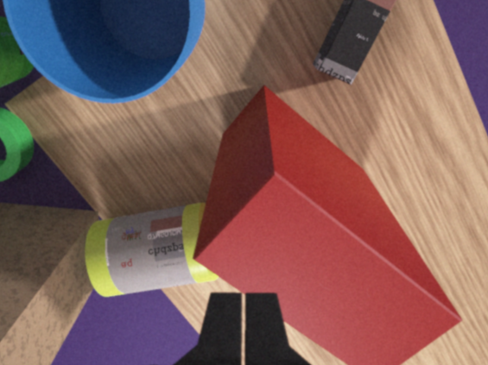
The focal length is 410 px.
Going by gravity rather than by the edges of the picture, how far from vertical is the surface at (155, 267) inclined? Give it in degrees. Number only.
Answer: 85
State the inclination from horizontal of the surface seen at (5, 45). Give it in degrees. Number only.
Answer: 88
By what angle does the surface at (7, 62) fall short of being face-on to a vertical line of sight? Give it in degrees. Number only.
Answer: 88
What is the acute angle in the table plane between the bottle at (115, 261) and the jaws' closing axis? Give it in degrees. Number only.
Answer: 12
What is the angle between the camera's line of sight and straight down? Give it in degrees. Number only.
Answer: 24
